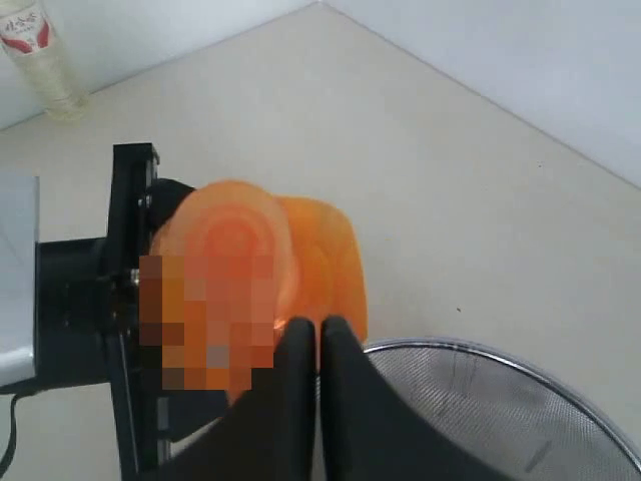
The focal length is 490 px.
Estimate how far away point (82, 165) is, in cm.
60.4
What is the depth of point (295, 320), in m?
0.11
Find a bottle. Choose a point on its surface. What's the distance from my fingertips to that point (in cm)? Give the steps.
Where the fingertips would meet: pixel (316, 350), depth ≈ 12.0 cm
Bottle: pixel (32, 44), depth ≈ 60.2 cm
Forward = object depth − fingertip depth = 60.2 − 12.0 = 48.2 cm
Right of the fingertips ≈ -34.5 cm
Down from the fingertips ≈ -24.3 cm
Total distance = √(forward² + right² + down²) = √(48.2² + (-34.5)² + (-24.3)²) = 64.1 cm
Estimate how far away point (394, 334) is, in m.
0.39
